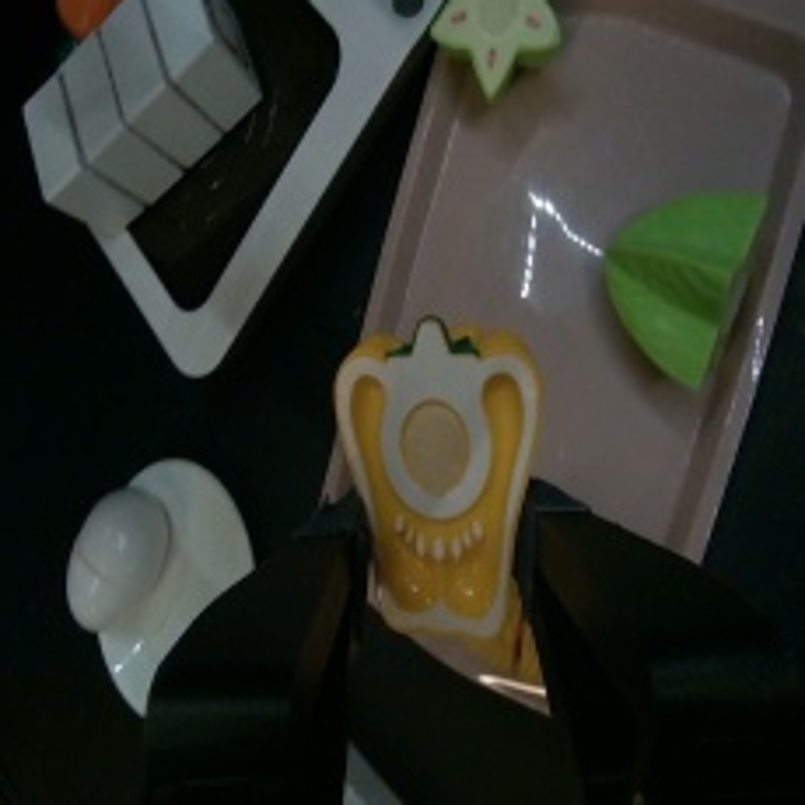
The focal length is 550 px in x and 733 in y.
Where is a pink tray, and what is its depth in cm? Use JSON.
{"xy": [509, 211], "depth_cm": 23.9}
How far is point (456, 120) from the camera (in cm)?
24.8
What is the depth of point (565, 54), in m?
0.234
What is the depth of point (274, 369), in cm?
28.3
